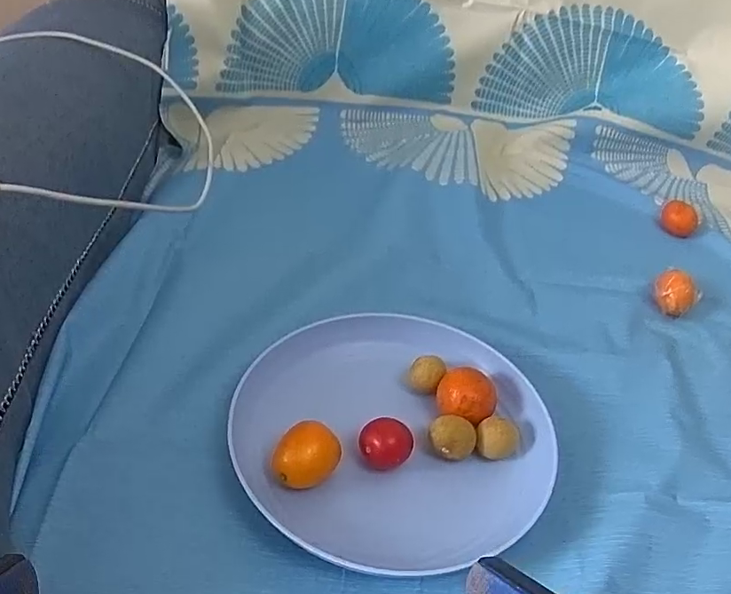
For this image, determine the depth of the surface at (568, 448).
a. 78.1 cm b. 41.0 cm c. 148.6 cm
b.
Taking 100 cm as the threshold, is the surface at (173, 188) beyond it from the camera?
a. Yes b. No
b.
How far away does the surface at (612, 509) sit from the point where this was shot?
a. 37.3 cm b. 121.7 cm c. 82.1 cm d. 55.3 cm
a.
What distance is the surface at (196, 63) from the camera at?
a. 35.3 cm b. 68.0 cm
b.
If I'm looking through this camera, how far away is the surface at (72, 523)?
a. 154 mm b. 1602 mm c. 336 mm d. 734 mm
c.
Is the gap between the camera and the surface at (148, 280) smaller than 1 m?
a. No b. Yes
b.
